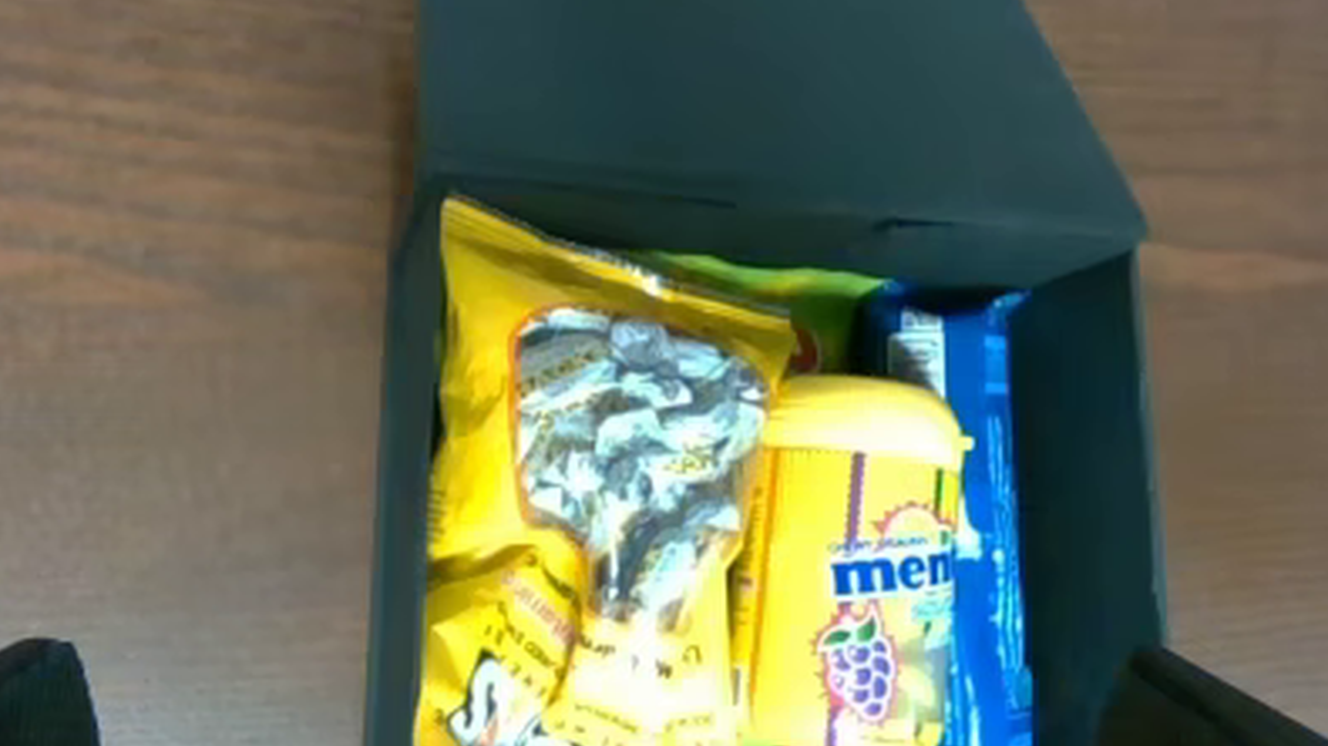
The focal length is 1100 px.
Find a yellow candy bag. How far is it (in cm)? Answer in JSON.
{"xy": [610, 367], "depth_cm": 25.8}
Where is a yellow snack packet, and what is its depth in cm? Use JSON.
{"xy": [848, 566], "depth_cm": 26.6}
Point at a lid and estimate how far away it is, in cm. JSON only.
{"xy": [727, 28], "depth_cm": 30.6}
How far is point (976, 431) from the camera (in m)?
0.313
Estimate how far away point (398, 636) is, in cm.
25.5
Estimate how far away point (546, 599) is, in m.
0.259
